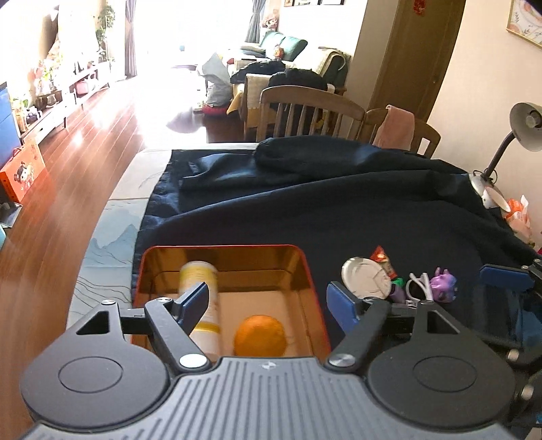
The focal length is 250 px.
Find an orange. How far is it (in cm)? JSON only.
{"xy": [259, 336], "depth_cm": 21.8}
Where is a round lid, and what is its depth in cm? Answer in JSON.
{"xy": [366, 278], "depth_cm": 32.2}
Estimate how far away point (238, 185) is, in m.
0.44
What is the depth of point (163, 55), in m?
3.40
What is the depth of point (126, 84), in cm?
322.3
